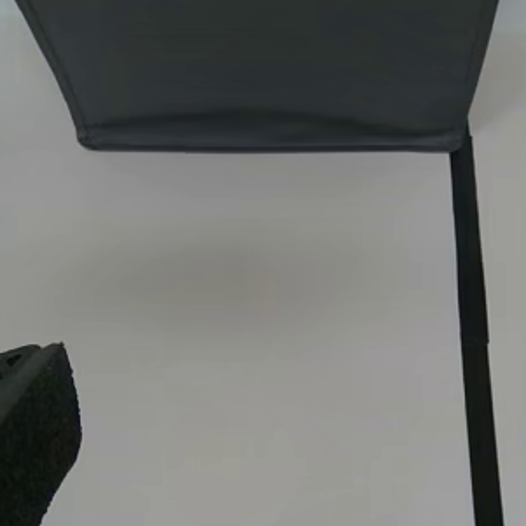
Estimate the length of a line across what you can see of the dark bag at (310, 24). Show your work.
Physical size ≈ 28.9 cm
Endpoints: (30, 24), (490, 24)
Apparent size = 490 − 30 = 460 px
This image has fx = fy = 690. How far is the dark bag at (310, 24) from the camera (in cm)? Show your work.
Distance from the camera = focal length × physical size ÷ apparent size = 690 × 28.9 ÷ 460 = 43.4 cm
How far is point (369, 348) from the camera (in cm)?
46.5
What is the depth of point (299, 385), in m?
0.452
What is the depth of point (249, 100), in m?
0.481
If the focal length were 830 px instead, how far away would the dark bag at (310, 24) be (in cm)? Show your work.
Distance from the camera = focal length × physical size ÷ apparent size = 830 × 28.9 ÷ 460 = 52.1 cm
